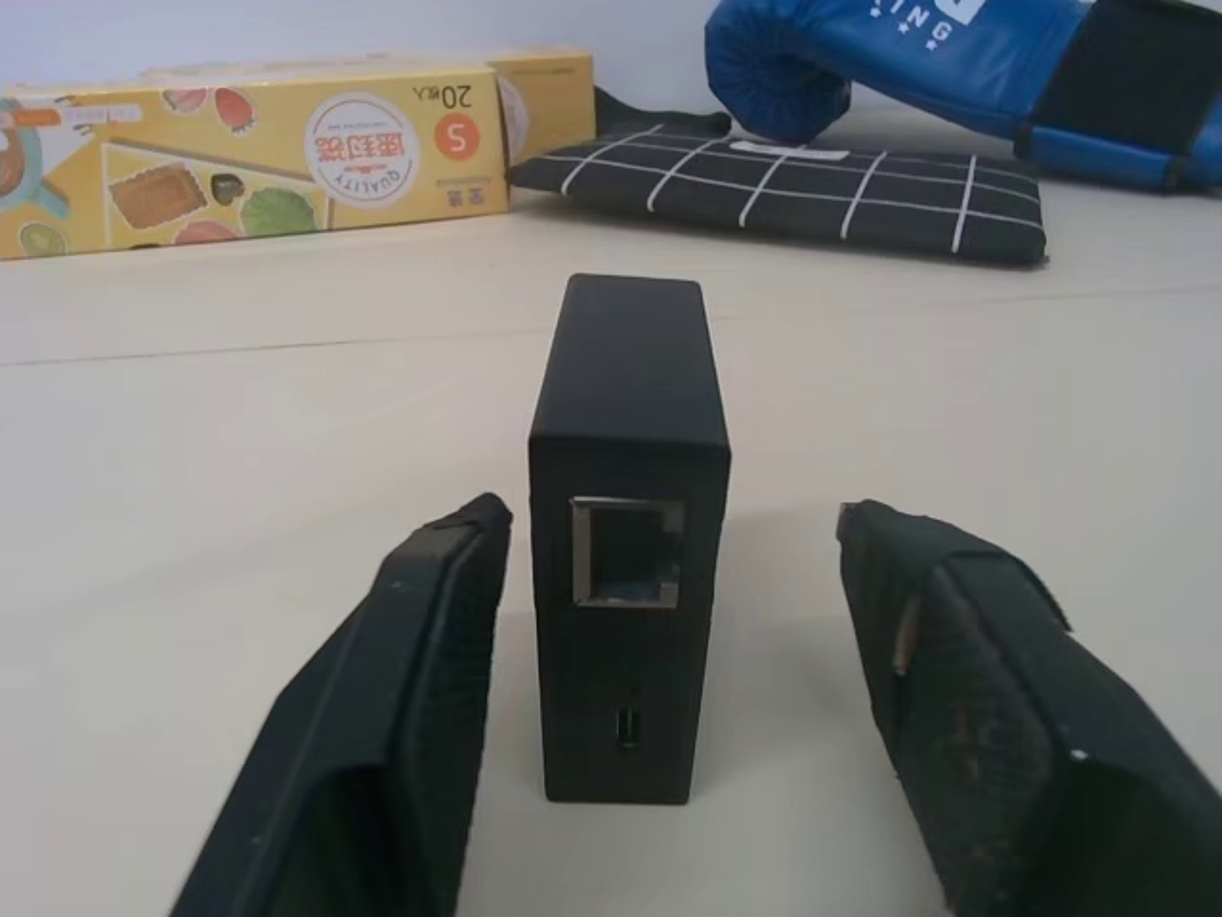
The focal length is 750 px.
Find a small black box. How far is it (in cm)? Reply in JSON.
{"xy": [631, 444], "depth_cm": 7.5}
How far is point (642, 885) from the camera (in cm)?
8.8
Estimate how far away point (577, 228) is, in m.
0.319
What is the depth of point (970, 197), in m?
0.282
